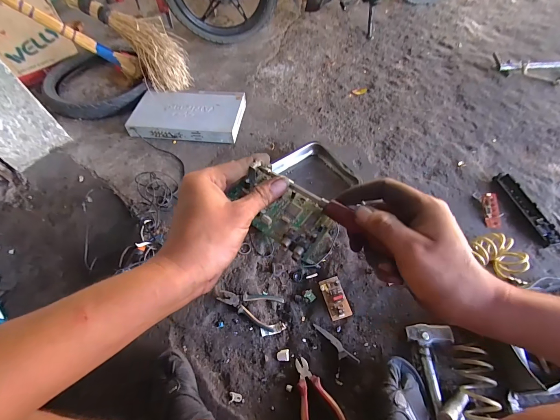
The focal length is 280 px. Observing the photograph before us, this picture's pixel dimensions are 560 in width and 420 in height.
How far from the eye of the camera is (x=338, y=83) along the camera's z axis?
128.6 centimetres

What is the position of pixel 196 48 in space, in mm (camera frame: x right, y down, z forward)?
(-434, -843, 1472)

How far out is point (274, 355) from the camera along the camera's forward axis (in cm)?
70.7

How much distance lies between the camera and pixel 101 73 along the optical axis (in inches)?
54.56

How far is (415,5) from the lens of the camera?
1616mm

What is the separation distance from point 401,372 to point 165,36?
140.4 cm

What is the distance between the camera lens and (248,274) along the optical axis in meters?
0.810

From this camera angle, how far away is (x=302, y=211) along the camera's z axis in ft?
1.025

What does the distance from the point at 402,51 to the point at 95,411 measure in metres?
1.782

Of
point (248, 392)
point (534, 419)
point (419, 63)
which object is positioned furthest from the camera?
point (419, 63)

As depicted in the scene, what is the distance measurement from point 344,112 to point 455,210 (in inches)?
22.75

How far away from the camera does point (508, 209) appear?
906 mm

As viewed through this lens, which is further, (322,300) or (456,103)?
(456,103)

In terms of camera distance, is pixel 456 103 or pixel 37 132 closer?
pixel 37 132

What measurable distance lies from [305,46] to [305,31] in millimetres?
146

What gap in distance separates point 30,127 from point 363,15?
162.5cm

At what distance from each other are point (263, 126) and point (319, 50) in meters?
0.607

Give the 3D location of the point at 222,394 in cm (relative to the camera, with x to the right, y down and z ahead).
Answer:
(-13.4, 42.8, 65.5)

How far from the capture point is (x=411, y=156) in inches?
40.91

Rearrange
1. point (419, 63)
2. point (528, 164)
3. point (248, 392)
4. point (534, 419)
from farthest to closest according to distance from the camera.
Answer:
point (419, 63), point (528, 164), point (248, 392), point (534, 419)

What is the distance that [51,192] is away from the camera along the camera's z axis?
3.184 feet

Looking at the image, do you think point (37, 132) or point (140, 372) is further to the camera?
point (37, 132)

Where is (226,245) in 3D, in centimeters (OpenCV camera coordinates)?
(-4.7, 3.1, 24.9)
